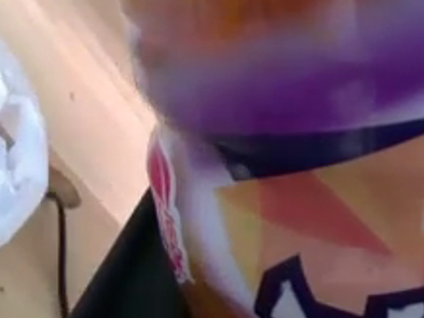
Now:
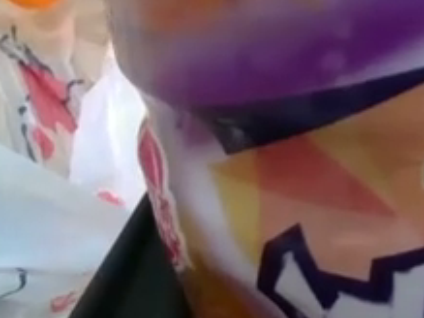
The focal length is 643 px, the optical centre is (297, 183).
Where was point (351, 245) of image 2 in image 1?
moved
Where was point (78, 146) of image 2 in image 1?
out of view
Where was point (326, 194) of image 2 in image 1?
moved
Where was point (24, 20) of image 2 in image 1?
out of view
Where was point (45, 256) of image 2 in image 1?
out of view
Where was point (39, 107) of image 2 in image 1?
out of view
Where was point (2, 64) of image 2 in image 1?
out of view
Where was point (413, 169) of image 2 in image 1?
moved
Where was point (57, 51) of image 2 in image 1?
out of view
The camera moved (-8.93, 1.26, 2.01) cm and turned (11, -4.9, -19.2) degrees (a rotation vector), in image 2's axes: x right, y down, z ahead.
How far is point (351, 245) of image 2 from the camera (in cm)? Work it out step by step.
In image 1: it moved, so can't triangulate
Depth ~ 6.8 cm
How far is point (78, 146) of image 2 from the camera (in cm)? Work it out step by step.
In image 1: out of view, so can't triangulate
Depth ~ 30.1 cm
